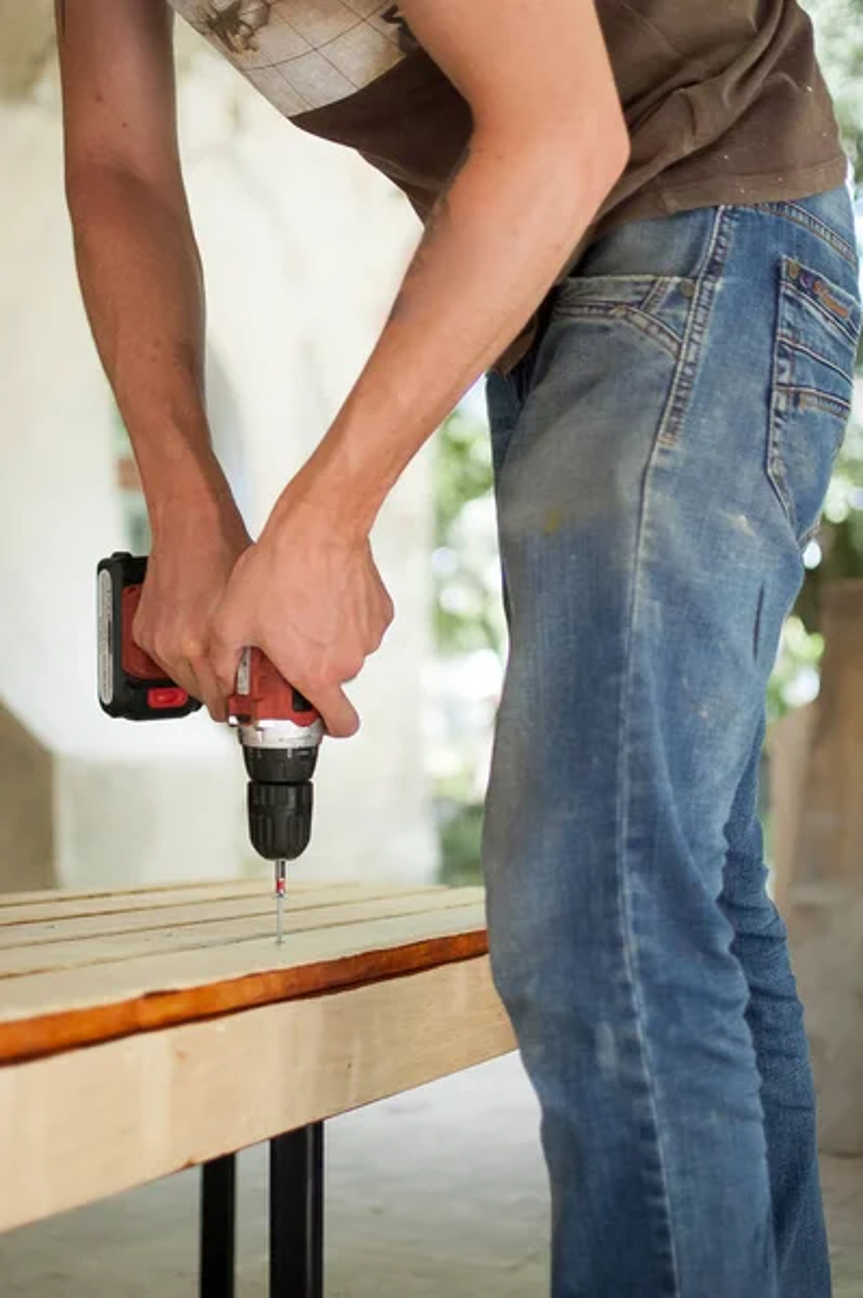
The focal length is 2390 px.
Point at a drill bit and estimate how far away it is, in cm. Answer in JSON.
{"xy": [280, 901], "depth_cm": 151.2}
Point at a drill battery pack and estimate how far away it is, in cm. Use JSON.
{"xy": [124, 654], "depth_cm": 150.8}
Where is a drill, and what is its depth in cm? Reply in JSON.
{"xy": [249, 710], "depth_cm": 134.7}
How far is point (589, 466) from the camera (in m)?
1.245
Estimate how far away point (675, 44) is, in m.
1.308
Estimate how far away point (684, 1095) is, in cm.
119.5
